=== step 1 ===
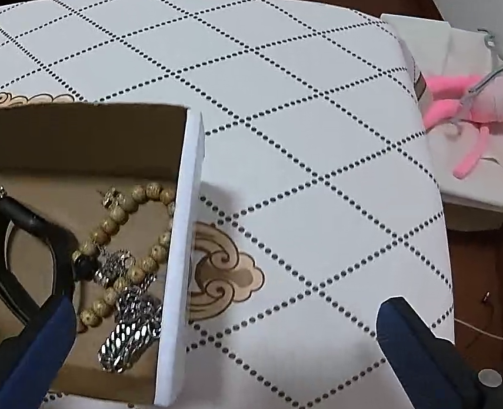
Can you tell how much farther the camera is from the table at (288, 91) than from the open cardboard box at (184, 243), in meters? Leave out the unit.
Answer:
0.120
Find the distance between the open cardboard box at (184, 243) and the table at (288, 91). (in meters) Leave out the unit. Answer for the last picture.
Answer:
0.161
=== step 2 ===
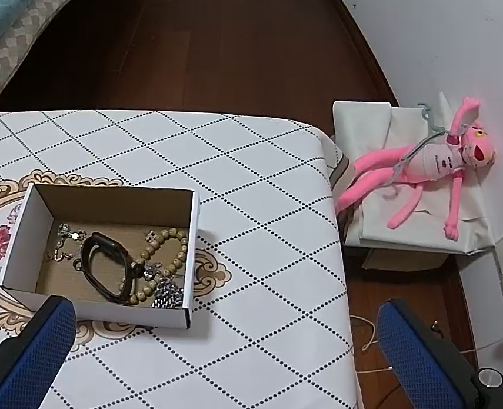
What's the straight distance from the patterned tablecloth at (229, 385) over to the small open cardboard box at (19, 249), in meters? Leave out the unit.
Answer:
0.246
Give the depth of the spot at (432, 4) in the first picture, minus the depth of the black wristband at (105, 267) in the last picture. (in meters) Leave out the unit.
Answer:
0.559
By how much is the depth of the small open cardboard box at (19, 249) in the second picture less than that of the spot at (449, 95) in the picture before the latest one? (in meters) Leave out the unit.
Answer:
0.275
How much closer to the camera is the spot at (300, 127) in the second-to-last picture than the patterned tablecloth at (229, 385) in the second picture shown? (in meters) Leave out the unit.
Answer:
0.083
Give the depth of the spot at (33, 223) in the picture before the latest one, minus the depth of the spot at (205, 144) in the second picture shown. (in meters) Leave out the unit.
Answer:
-0.321
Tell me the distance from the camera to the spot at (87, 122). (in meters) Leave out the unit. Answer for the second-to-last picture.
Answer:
0.157
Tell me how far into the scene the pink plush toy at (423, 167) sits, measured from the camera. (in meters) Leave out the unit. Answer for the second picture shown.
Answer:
0.785
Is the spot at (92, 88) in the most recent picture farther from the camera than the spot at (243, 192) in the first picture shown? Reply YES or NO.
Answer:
YES.
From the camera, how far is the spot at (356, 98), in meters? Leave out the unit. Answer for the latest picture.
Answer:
1.304
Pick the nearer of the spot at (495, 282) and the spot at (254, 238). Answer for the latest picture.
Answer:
spot at (254, 238)
